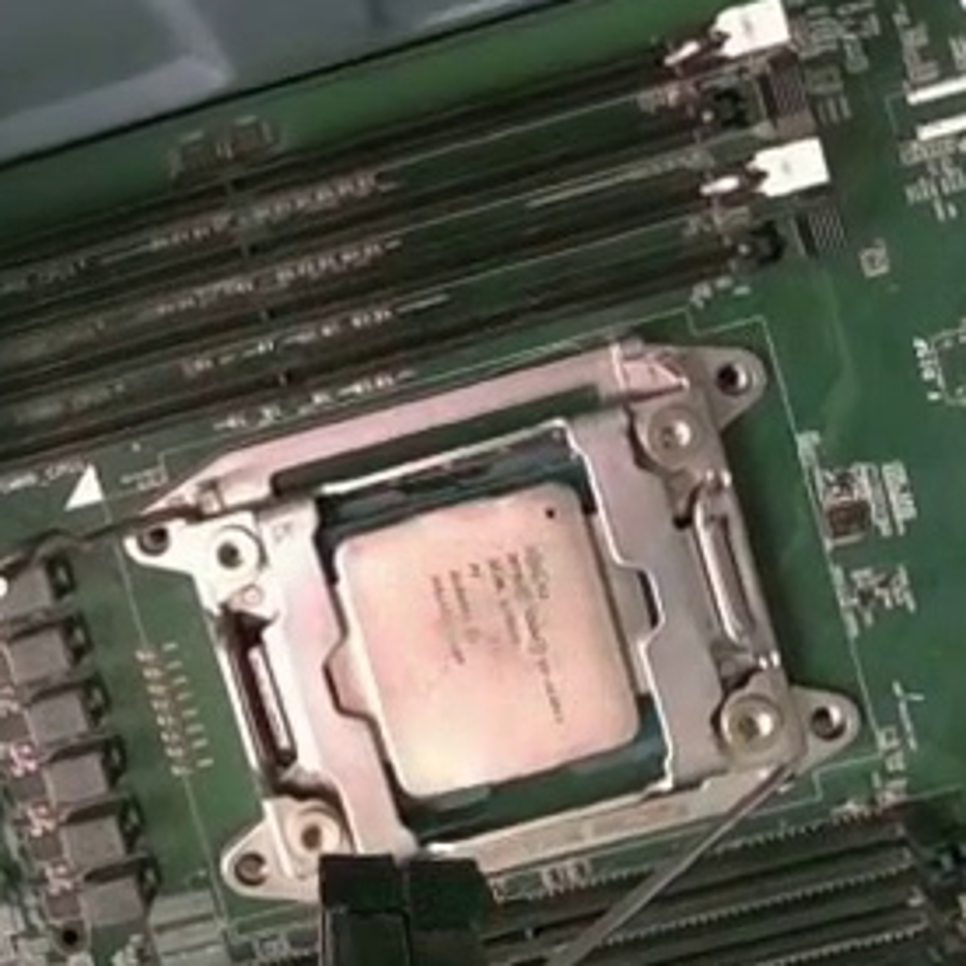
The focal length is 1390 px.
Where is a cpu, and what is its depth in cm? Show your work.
Location: (481, 645)
Endpoints: (450, 504), (516, 780)
Size in the image = √((516 - 450)² + (780 - 504)²) = 284 px
Actual size ≈ 4.4 cm
Distance = focal length × actual size / size in the image = 1390 × 4.4 / 284 = 21.5 cm
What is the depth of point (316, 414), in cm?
21.9
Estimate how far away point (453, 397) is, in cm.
21.6
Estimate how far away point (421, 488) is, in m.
0.216
